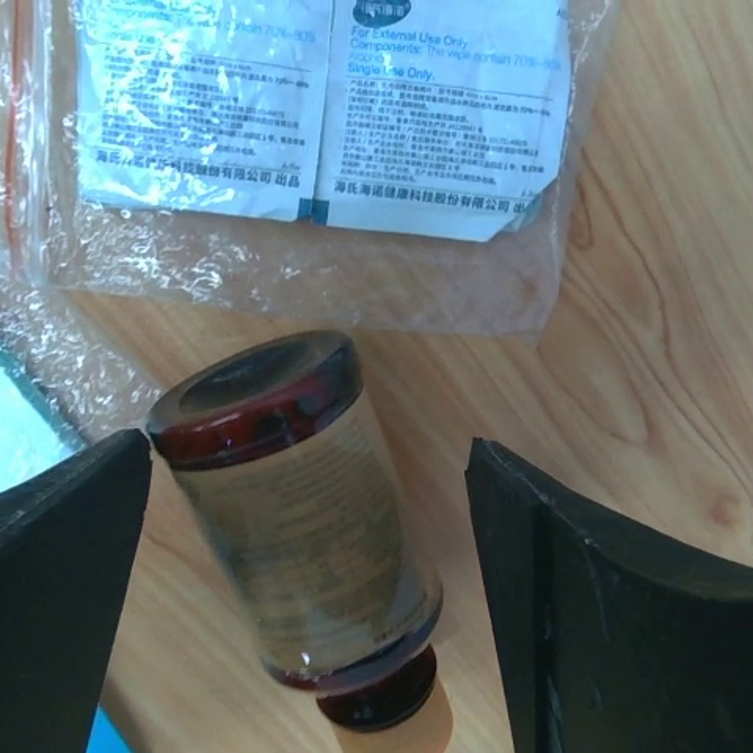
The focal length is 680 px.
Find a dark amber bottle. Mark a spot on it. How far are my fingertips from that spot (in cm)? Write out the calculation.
Where the fingertips would meet: pixel (305, 454), depth ≈ 14.9 cm
Dark amber bottle: pixel (267, 438), depth ≈ 11.8 cm
Ahead = object depth - fingertip depth = 11.8 - 14.9 = -3.1 cm
Right of the fingertips ≈ -0.5 cm
Down from the fingertips ≈ -0.6 cm
Straight-line distance = √(ahead² + right² + down²) = √((-3.1)² + (-0.5)² + (-0.6)²) = 3.2 cm
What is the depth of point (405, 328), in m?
0.156
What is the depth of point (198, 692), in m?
0.187
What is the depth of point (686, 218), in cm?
15.1
